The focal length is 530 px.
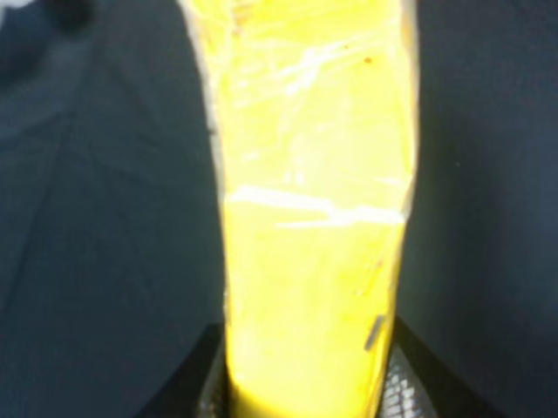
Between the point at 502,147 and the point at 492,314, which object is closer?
the point at 502,147

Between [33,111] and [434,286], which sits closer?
[33,111]

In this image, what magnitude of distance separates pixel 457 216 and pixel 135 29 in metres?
0.218

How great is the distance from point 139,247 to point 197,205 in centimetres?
4.5

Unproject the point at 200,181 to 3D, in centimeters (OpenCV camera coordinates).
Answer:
(-4.8, -1.7, 31.9)

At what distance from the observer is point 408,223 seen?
327 mm

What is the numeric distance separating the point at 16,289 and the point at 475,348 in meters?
0.292

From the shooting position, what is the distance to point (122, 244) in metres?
0.326

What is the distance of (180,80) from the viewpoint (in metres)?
0.306

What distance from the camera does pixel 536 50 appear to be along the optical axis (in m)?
0.306

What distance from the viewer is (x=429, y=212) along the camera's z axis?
1.071 feet

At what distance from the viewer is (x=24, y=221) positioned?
321mm

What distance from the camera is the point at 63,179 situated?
0.316m

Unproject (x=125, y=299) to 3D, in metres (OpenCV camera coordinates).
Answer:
(-0.097, 0.056, 0.334)

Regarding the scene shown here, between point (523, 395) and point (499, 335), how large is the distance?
0.048m

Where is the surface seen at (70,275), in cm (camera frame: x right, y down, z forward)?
(-12.9, 4.1, 32.9)

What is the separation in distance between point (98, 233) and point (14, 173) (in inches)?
2.32

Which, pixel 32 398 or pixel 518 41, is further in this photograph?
pixel 32 398

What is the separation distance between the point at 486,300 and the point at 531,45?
15.5 cm

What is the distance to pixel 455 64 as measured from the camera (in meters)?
0.307

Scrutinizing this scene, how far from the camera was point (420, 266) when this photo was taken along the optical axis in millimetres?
334
